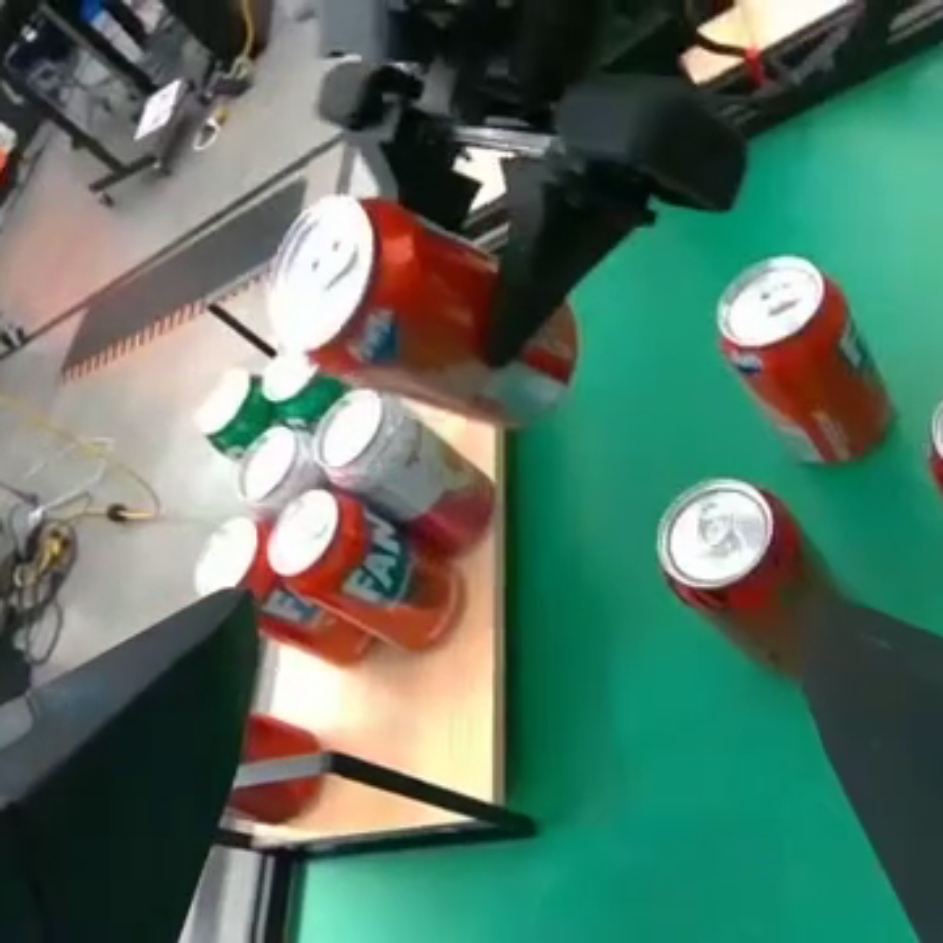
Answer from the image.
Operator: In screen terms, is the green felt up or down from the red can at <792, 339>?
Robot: Down
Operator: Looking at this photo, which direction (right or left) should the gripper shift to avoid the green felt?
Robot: Left
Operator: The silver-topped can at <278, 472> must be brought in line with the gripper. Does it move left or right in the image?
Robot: Right
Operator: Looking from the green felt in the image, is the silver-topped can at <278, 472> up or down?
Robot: Up
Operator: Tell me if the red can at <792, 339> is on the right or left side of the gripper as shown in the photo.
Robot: Right
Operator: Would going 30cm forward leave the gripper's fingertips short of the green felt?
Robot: No
